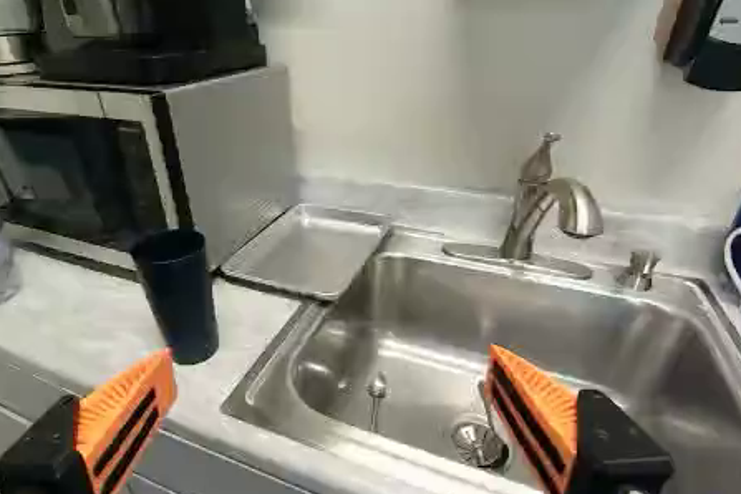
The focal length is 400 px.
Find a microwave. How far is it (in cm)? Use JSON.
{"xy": [62, 169], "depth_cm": 62.8}
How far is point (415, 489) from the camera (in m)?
0.397
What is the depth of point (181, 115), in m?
0.540
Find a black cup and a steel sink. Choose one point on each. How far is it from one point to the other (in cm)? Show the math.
Black cup: at (176, 295), depth ≈ 47.5 cm
Steel sink: at (446, 350), depth ≈ 80.5 cm
Gap across the image ≈ 44.4 cm
Depth gap = 80.5 - 47.5 = 33.0 cm
Total distance = √(gap across the image² + depth gap²) = √(44.4² + 33.0²) = 55.3 cm
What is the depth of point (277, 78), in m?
0.744
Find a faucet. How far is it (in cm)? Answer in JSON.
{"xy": [539, 204], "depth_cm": 62.2}
